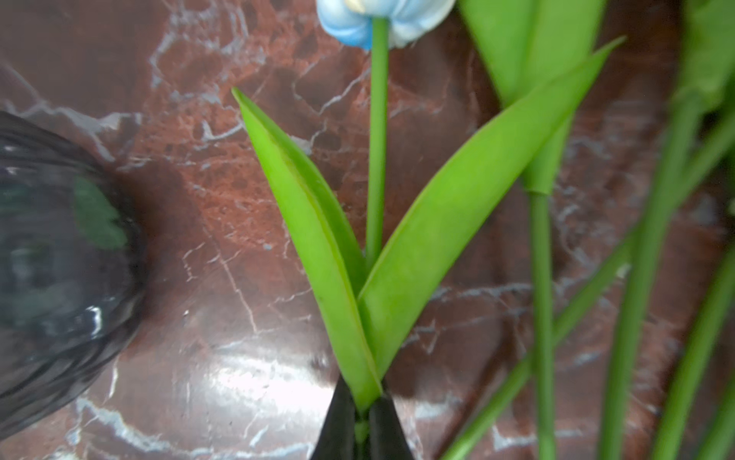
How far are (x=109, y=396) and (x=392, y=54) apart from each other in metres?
0.181

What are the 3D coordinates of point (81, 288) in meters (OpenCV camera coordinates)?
(-0.094, 0.018, 0.088)

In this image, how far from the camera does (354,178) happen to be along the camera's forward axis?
97 millimetres

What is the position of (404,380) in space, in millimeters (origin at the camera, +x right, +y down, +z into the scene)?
(18, 54, 101)

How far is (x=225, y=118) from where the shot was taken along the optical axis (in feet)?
0.330

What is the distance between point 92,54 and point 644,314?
0.229m

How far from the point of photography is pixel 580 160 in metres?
0.089

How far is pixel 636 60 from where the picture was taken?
0.278 ft

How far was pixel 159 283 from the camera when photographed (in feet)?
0.358

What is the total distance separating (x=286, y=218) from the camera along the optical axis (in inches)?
3.14

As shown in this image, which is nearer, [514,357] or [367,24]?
[367,24]

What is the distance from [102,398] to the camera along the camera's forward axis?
4.58 inches

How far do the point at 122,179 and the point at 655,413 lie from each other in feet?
0.724

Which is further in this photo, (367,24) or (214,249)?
(214,249)

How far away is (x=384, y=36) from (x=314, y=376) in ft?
0.377

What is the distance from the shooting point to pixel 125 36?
0.102 metres

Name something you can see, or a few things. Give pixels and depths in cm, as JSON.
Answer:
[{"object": "counter", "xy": [222, 199], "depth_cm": 10.3}, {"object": "blue tulip", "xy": [382, 19], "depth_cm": 7.3}]

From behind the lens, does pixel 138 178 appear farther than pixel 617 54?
Yes
